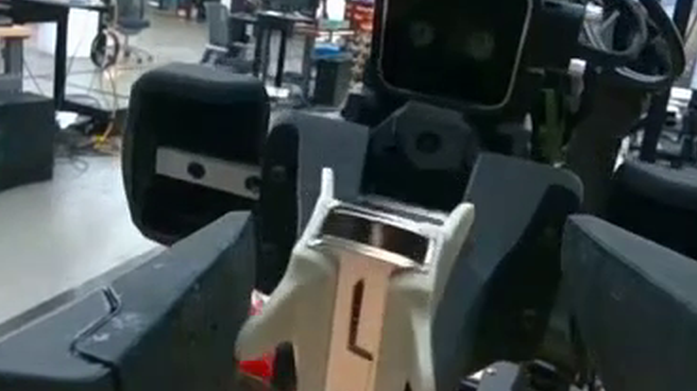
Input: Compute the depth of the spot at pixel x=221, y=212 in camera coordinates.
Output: About 0.21 m.
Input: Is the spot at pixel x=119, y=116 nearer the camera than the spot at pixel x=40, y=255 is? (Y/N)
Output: N
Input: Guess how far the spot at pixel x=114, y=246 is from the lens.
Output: Its depth is about 2.98 m.
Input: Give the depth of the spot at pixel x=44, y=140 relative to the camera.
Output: It's about 3.51 m away.
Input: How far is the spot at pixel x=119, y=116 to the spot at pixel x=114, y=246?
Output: I'd say 1.74 m.
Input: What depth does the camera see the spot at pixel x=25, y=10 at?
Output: Roughly 3.73 m.
